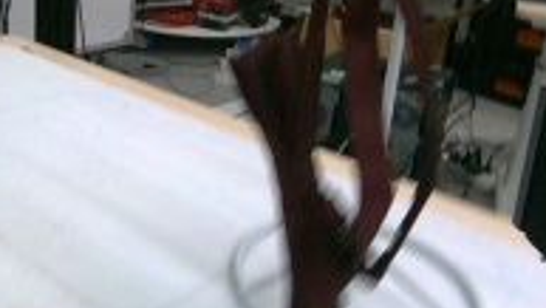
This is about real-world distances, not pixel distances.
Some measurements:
(1) How far is point (530, 7) located from point (338, 74)? Reply in plain English.
Solution: Taking depth into account, point (530, 7) and point (338, 74) are 1.7 ft apart.
(2) How far from point (479, 173) is point (111, 235)? Reply in plain English.
Solution: Point (111, 235) and point (479, 173) are 6.4 ft apart.
(3) camera distance: point (49, 185) less than point (338, 74)? True or false?
Solution: True.
(4) i need the depth for point (493, 193)
Reply in plain English.
Solution: In this image, the depth of point (493, 193) is roughly 6.7 ft.
(5) Please tell me the depth of point (530, 7) as seen from the camera. Reply in plain English.
Solution: In this image, the depth of point (530, 7) is roughly 4.5 ft.
